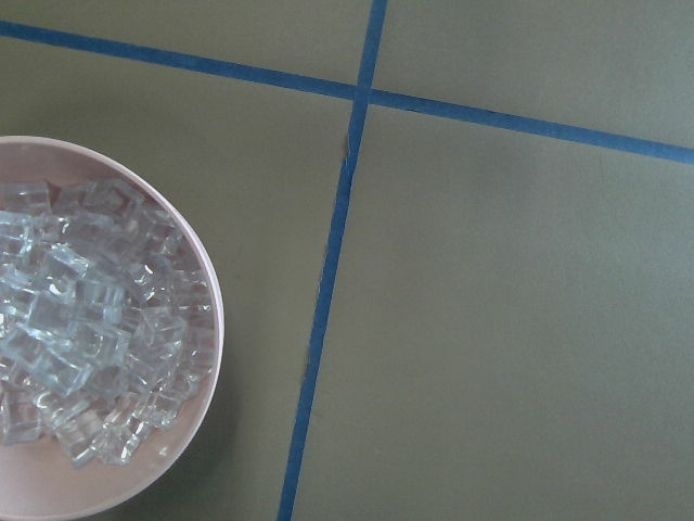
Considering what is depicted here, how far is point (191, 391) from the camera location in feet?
0.994

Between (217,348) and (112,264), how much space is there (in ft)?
0.299

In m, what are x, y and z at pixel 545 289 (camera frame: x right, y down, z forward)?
(0.140, 0.021, 0.355)

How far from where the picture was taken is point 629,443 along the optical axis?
0.361 m

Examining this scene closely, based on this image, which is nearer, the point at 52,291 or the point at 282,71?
the point at 52,291

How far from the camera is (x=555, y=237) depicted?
1.157 feet

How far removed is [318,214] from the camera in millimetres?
350

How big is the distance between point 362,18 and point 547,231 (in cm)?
19.5

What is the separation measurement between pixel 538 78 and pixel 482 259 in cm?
13.1

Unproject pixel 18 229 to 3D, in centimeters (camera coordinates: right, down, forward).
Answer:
(-19.4, -1.7, 29.4)

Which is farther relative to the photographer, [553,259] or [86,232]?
[553,259]

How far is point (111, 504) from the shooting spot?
0.266 meters

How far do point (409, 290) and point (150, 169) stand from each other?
19.9cm

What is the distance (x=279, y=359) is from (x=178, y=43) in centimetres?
22.9

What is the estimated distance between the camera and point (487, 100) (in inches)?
13.65

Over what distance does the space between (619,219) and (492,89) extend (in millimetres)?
128

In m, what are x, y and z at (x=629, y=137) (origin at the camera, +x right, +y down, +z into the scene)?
(0.196, -0.085, 0.349)

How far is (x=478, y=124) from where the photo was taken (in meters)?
0.348

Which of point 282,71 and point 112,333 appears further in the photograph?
point 282,71

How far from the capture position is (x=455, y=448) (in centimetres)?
36.1

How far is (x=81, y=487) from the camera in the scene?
28.4 cm
